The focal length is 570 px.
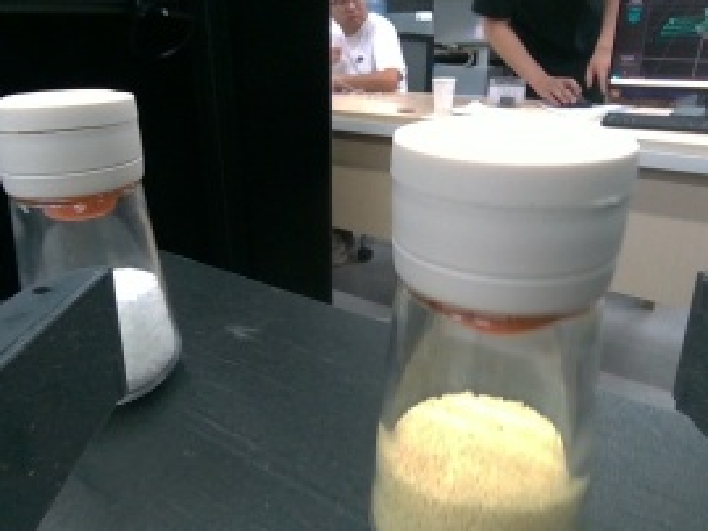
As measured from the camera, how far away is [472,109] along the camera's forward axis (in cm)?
180.3

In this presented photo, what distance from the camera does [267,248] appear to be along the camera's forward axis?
1.441m

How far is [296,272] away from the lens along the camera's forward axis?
149.3cm

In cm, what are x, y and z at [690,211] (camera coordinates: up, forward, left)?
(12.7, 133.7, -78.4)

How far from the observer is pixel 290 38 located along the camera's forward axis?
1.265 m

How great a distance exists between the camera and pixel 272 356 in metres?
0.308

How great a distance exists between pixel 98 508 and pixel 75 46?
127.9 cm

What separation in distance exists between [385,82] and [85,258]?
7.134 ft

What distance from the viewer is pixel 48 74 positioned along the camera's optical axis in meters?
1.188

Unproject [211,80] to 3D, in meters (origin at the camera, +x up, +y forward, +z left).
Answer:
(0.426, 1.289, 0.326)

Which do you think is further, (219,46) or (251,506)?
(219,46)

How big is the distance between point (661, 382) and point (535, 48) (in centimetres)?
110.6

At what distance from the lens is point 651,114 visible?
158.9 cm

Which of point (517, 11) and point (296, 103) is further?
point (517, 11)

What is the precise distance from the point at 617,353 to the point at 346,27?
163.7 cm

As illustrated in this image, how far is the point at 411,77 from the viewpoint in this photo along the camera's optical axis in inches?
100.30

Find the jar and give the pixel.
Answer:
(498,350)

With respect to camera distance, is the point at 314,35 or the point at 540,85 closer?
the point at 314,35
